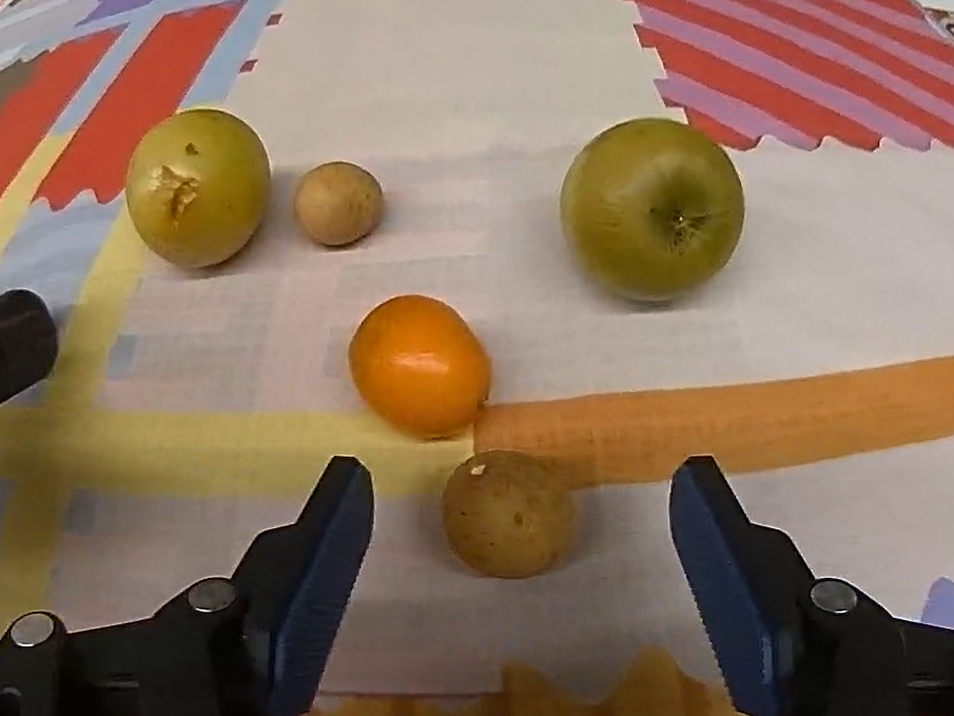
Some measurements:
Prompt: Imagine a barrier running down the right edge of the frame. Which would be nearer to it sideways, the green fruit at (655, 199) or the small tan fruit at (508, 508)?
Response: the green fruit

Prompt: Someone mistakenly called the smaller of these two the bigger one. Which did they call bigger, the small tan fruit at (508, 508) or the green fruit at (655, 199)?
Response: the small tan fruit

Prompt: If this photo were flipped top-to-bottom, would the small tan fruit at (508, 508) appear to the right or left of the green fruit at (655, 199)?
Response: left

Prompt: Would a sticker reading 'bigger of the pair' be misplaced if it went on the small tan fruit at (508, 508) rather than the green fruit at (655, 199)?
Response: yes

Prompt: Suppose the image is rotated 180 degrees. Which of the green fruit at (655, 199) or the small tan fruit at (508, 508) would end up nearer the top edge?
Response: the small tan fruit

